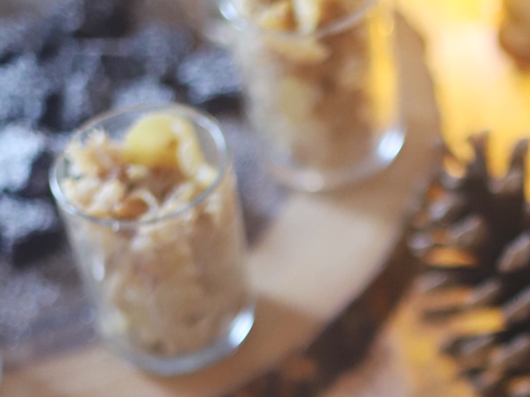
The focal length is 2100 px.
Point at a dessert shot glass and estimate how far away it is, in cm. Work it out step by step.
Location: (157, 233)
Edge pixels: (126, 112), (191, 368)
Apparent size = √((191 - 126)² + (368 - 112)²) = 264 px
Physical size ≈ 7.5 cm
Distance from the camera = focal length · physical size / apparent size = 2100 · 7.5 / 264 = 59.7 cm
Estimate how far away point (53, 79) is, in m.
0.671
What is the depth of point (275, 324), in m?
0.629
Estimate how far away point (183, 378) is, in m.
0.618
